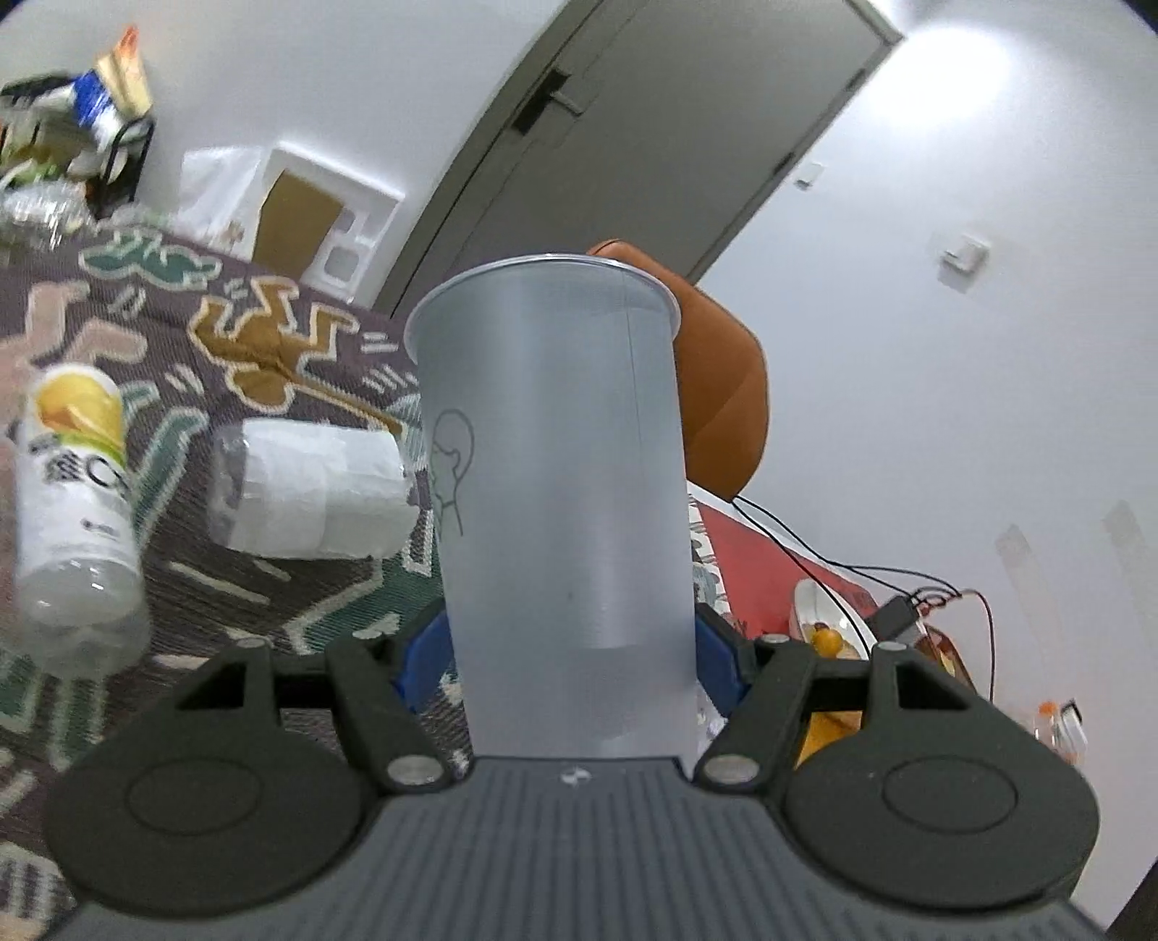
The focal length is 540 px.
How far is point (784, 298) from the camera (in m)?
1.300
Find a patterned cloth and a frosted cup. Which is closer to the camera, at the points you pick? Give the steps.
Patterned cloth: at (203, 341), depth ≈ 30.0 cm
Frosted cup: at (544, 360), depth ≈ 11.4 cm
Depths: 11.4 < 30.0
Closer: frosted cup
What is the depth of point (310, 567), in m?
0.255
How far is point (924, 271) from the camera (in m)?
0.915
